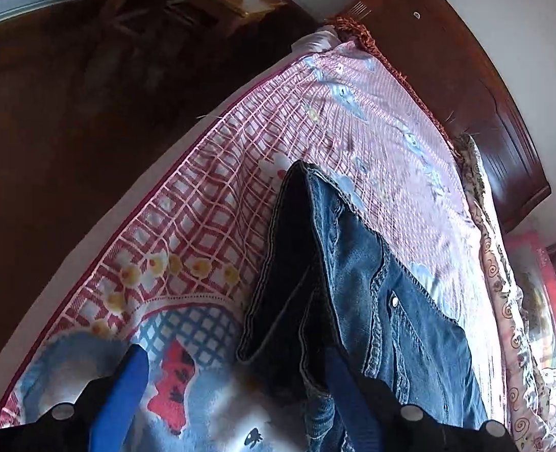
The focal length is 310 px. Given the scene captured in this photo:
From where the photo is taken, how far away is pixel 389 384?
18.1 cm

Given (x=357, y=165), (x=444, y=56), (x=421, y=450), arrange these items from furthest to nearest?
1. (x=444, y=56)
2. (x=357, y=165)
3. (x=421, y=450)

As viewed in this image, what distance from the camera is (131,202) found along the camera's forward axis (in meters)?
0.143

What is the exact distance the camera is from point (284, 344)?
0.153 meters

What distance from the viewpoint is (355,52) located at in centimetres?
99.0

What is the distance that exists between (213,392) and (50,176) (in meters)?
0.692

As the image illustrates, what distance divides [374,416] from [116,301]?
0.326 ft

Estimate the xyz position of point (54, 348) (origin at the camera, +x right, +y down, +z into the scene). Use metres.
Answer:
(-0.077, 0.041, 0.083)

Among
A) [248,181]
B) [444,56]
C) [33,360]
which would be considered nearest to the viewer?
[33,360]

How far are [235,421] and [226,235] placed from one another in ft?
0.307

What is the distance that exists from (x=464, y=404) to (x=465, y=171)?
1258mm

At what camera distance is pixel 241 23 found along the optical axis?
676 mm

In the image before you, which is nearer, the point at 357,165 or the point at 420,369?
the point at 420,369

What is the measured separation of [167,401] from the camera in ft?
0.333

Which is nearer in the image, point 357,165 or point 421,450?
point 421,450

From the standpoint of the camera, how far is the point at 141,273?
12.0 cm

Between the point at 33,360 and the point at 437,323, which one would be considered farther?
the point at 437,323

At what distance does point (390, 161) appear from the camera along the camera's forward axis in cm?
53.8

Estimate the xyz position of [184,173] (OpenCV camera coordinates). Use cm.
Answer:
(-5.1, -3.0, 16.7)

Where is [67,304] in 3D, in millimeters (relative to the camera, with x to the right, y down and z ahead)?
(-77, 27, 93)

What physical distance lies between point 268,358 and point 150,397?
6.5 cm

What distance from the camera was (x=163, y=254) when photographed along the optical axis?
0.436 feet

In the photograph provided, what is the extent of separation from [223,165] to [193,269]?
7.5 cm
